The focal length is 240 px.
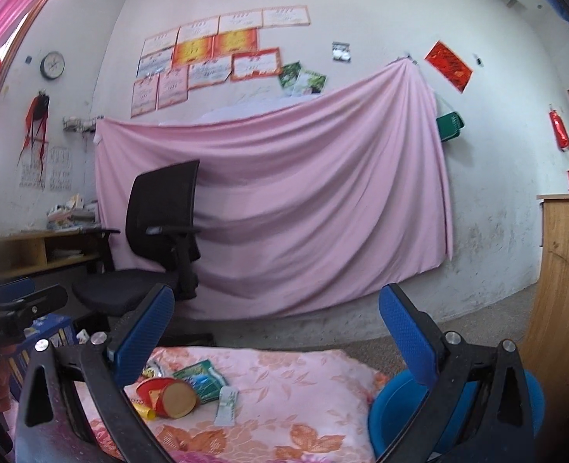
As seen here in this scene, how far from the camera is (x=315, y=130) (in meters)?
0.998

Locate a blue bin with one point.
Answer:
(394, 418)

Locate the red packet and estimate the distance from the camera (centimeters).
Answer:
[169, 397], 18.3 centimeters

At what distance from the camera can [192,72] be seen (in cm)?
104.5

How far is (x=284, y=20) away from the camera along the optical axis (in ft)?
3.265

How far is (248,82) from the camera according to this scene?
1040 millimetres

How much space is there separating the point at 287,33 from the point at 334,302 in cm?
145.1

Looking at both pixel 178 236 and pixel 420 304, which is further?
pixel 420 304

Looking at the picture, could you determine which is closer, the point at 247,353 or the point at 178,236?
the point at 247,353

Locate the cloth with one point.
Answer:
(297, 418)

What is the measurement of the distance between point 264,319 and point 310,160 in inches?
31.04

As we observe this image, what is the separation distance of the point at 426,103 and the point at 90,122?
198.3 centimetres

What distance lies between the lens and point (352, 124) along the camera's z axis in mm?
999

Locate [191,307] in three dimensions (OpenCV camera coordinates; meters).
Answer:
(-0.440, 0.368, 1.044)

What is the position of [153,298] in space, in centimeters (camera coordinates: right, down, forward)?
(-5.4, 2.9, 8.7)

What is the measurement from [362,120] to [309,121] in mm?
258

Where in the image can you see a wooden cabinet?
(564, 282)

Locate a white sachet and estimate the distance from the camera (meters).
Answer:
(226, 406), 0.227 meters

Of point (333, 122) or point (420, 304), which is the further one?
point (420, 304)

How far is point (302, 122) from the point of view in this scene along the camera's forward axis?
0.993 metres

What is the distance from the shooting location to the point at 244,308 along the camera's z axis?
105.4 cm

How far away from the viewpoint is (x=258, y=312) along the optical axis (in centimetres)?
105.0
